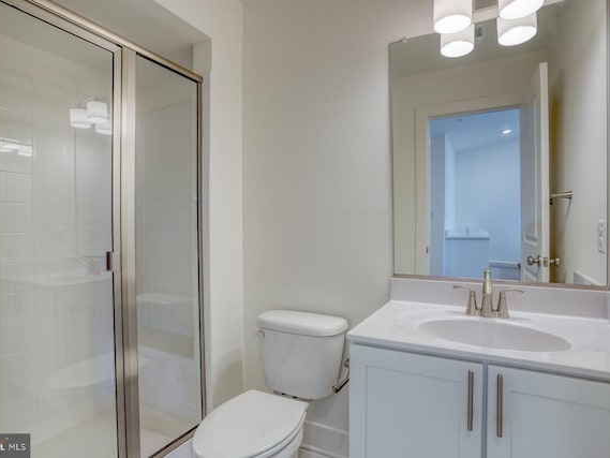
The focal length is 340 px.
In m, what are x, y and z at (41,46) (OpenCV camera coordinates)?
(-1.17, -0.81, 1.50)

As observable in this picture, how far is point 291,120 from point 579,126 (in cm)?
121

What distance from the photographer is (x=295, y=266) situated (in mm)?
1800

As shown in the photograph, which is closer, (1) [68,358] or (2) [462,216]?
(2) [462,216]

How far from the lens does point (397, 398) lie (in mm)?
1038

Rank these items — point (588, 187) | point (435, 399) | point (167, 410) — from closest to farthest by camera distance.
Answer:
point (435, 399) → point (588, 187) → point (167, 410)

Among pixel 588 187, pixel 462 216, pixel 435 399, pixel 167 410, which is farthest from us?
pixel 167 410

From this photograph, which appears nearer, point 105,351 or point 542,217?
point 542,217

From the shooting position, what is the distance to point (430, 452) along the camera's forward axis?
994 millimetres

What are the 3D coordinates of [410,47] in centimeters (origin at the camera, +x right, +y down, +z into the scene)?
(47, -81, 153)

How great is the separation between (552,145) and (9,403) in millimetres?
2603

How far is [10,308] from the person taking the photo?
5.25ft

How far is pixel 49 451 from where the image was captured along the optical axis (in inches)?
61.7

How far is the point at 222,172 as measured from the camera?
5.93ft

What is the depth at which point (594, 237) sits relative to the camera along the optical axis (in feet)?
4.06

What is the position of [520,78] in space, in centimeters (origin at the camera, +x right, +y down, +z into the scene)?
(85, -59, 137)

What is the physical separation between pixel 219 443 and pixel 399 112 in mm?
1506

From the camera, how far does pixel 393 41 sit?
155 cm

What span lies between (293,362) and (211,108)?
1.30m

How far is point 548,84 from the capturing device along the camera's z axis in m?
1.32

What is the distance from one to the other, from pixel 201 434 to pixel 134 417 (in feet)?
1.62

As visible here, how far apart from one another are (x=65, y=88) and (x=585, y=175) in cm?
228

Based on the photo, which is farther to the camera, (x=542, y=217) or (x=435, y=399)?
(x=542, y=217)
